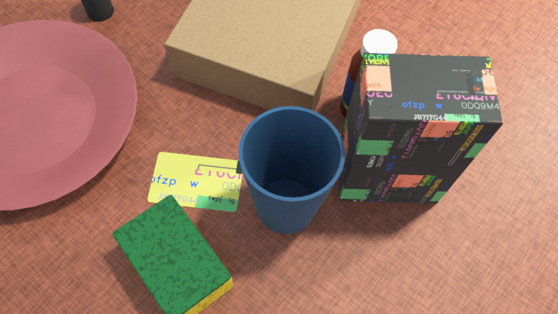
**what depth is the point at (179, 294) at**
approximately 0.42 m

**At what distance from the camera does the card @ (197, 181) appear?**
approximately 0.50 m

**Does the cup @ (290, 165) lie beyond 0.6 m of the camera? Reply YES or NO.**
NO

**Judge whether the box @ (415, 125) lies more than 0.91 m away from the camera. Reply YES or NO.**
NO

**Give me the direct distance from the sponge @ (173, 258) to the card @ (197, 181).**
approximately 0.10 m

**How far does the camera sit from the sponge @ (173, 258)?**
approximately 0.43 m

**The point at (79, 103) is how far from the camera?**
approximately 0.54 m

**How distant is the cup @ (290, 165) from the box @ (415, 125)?**
approximately 0.15 m

